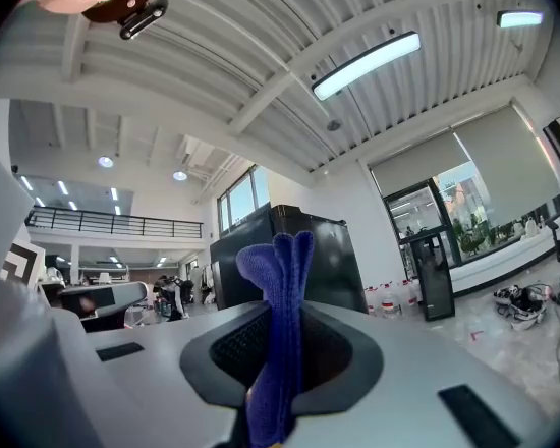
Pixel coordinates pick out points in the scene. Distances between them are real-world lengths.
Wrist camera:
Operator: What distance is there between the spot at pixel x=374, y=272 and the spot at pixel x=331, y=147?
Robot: Approximately 2.3 meters.
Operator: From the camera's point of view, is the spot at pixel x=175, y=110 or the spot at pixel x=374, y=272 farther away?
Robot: The spot at pixel x=374, y=272.
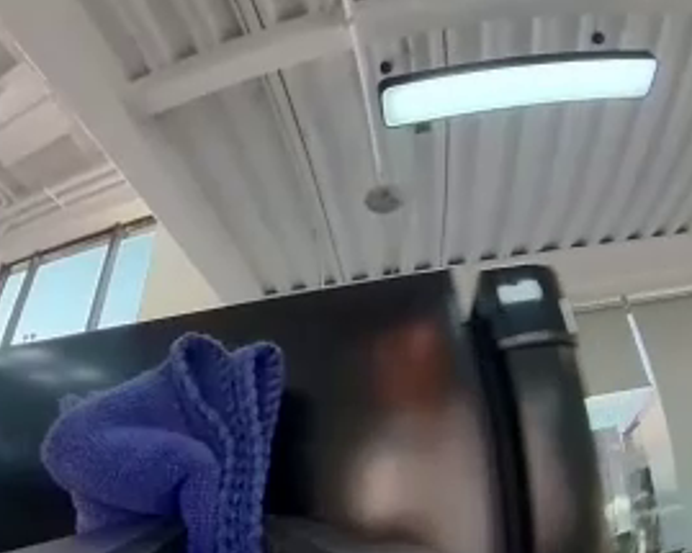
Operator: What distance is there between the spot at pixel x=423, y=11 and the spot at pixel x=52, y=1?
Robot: Approximately 1.5 meters.
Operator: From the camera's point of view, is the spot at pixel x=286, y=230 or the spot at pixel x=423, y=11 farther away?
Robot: The spot at pixel x=286, y=230.
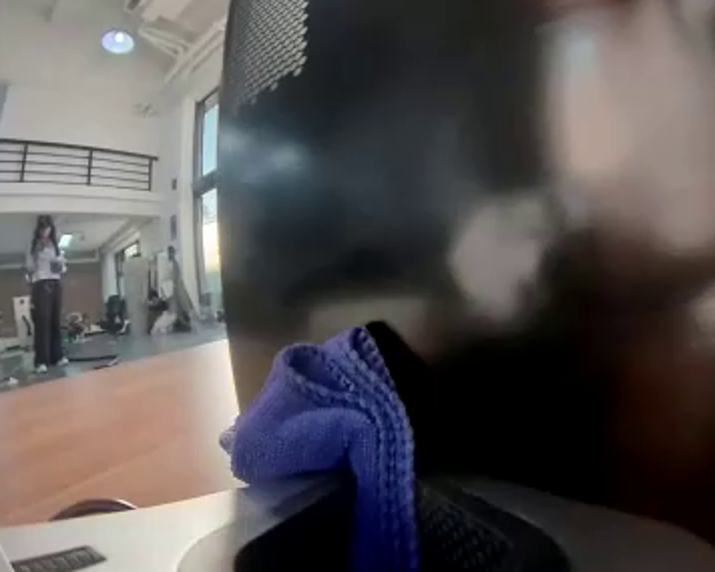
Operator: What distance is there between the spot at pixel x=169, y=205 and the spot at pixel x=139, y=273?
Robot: Approximately 1.6 meters.
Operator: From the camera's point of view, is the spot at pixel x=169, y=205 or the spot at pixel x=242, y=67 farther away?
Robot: The spot at pixel x=169, y=205.
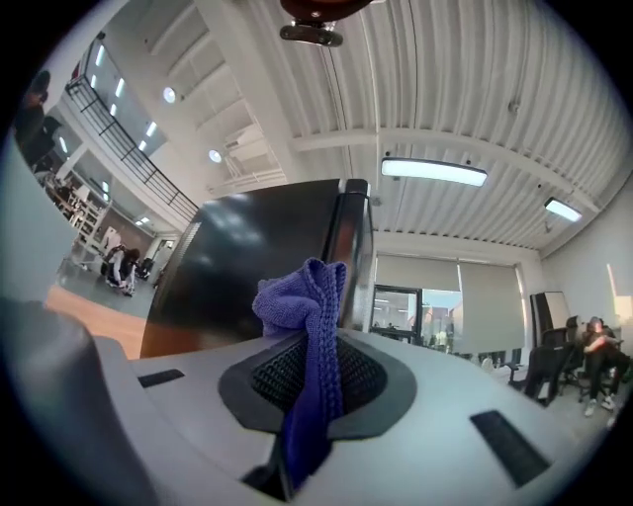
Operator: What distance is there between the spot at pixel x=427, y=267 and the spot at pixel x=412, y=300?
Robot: Approximately 0.8 meters.
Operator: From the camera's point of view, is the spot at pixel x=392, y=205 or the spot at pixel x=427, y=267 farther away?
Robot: The spot at pixel x=427, y=267.
